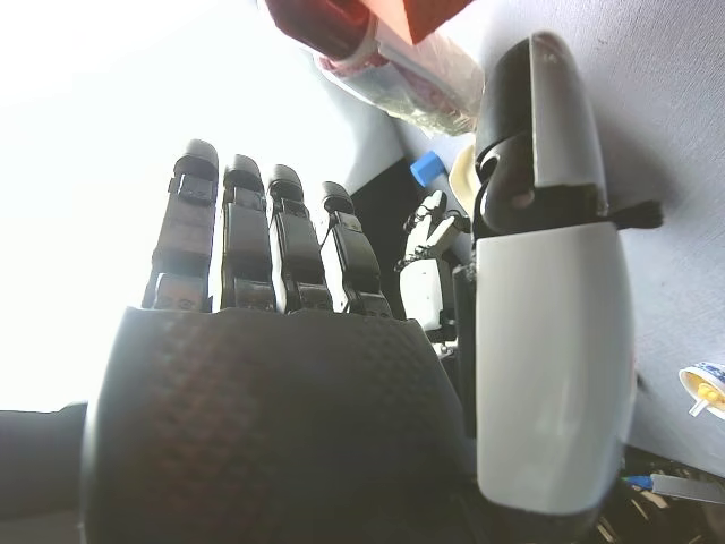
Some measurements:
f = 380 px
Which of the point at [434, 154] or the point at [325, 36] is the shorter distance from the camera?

the point at [325, 36]

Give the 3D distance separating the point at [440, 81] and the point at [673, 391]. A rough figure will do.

about 368 millimeters

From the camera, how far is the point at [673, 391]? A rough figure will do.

about 348 millimeters

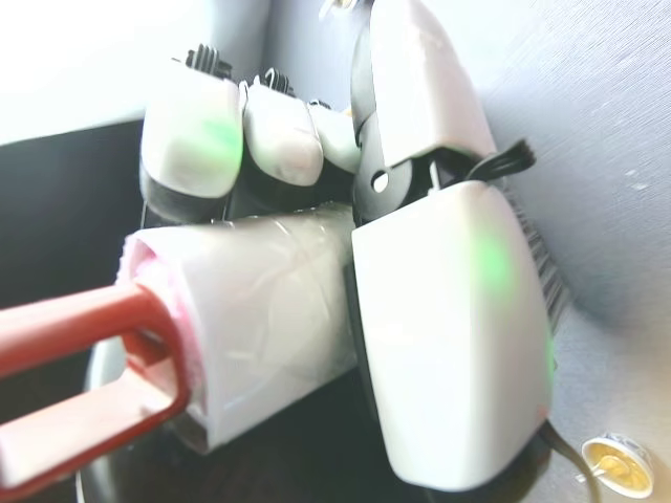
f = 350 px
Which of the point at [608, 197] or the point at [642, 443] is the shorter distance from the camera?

the point at [608, 197]

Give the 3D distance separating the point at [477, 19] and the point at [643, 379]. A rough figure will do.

about 255 millimeters

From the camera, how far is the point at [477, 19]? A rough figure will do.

about 219 millimeters

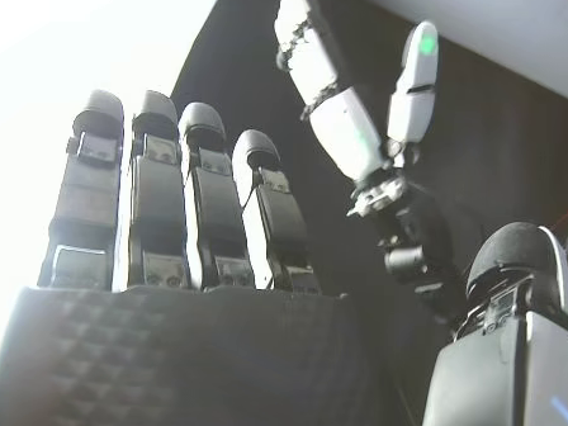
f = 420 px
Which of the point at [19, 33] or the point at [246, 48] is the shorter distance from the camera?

the point at [19, 33]

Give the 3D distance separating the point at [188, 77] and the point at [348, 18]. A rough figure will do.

about 312 millimeters

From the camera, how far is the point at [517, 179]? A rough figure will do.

about 724 millimeters

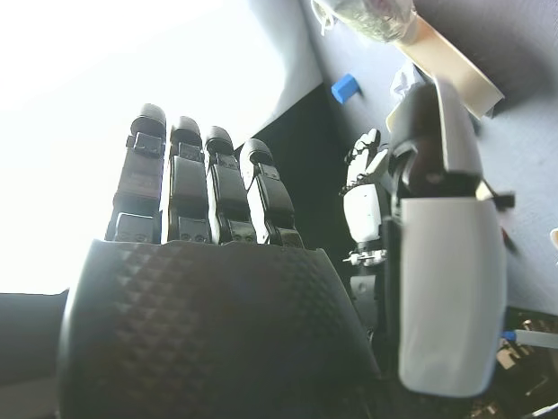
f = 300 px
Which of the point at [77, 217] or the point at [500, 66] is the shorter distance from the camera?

the point at [500, 66]

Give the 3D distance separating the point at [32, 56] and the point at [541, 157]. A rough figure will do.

about 675 millimeters

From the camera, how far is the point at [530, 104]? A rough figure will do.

about 231 millimeters

